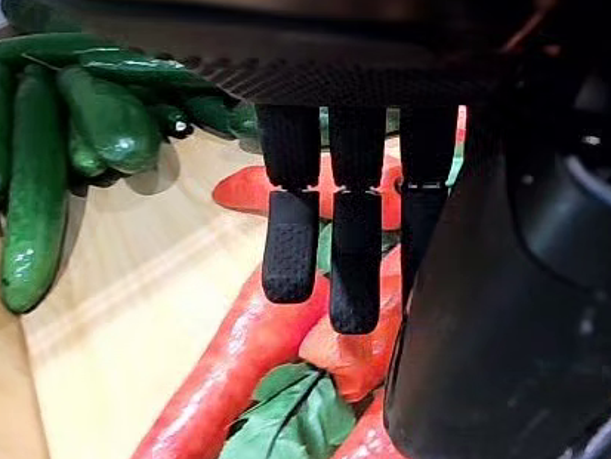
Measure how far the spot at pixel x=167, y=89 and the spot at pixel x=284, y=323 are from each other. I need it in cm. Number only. 24.3
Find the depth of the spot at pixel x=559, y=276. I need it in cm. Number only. 5.0
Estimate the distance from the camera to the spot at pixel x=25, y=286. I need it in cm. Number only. 29.3
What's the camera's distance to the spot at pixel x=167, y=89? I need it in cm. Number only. 36.4
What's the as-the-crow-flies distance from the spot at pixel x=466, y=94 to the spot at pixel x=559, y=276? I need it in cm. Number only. 3.5
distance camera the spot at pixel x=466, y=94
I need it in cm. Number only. 7.0
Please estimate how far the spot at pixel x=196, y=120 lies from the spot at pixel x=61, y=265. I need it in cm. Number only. 13.8
